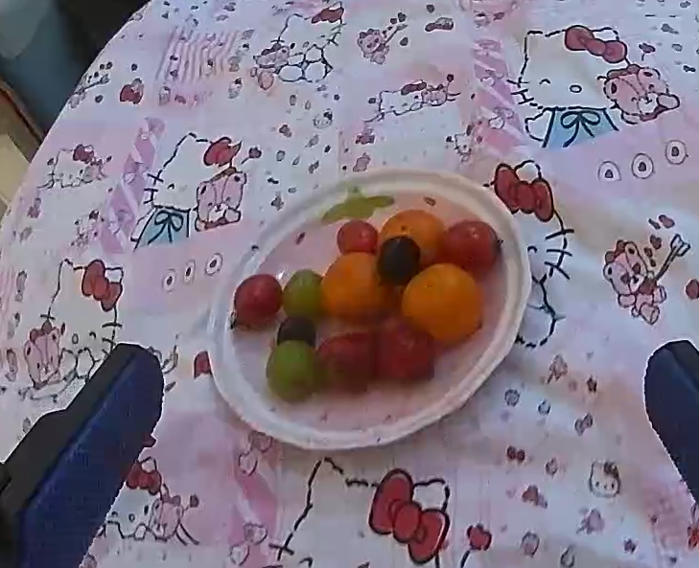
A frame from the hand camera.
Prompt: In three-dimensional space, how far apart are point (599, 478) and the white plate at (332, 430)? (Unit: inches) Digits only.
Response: 5.4

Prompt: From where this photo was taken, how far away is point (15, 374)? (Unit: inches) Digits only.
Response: 17.2

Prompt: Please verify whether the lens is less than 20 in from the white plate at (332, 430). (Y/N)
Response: Y

